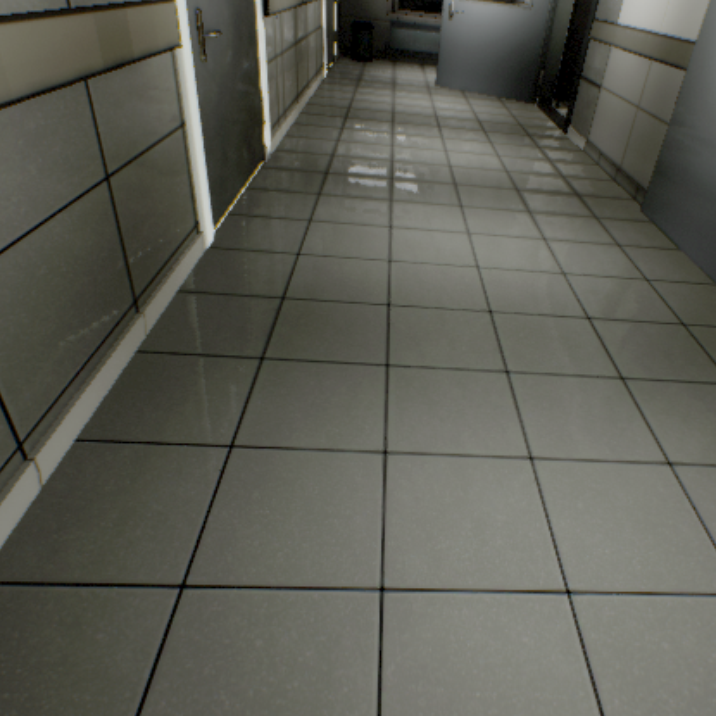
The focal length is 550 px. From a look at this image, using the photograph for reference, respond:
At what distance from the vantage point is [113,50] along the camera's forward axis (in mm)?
1903

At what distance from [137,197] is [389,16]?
922cm

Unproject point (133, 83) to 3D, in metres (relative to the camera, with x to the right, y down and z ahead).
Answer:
(-0.81, -1.02, 2.18)

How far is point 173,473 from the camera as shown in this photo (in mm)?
1774

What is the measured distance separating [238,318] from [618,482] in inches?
66.6

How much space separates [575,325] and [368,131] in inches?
146

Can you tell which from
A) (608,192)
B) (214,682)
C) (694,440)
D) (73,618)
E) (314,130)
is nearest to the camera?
(214,682)

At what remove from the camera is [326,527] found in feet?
5.28

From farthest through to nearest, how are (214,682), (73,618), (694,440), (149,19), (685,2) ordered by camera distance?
1. (685,2)
2. (149,19)
3. (694,440)
4. (73,618)
5. (214,682)

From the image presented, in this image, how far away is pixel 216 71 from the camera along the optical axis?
3.10 m

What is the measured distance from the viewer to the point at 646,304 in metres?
2.78

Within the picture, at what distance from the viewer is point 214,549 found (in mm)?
1551

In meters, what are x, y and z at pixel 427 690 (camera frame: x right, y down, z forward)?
(0.16, 0.75, 1.24)

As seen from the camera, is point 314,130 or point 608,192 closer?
point 608,192

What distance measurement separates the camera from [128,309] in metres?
2.26

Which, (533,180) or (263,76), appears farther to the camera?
(533,180)

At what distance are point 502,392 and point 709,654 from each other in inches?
42.8

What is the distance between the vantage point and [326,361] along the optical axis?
2.28 m

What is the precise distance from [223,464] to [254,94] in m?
3.08

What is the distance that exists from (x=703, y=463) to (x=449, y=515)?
97cm

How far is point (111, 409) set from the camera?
201 centimetres

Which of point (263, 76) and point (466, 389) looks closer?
point (466, 389)

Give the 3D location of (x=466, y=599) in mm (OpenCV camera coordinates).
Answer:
(291, 630, 1417)
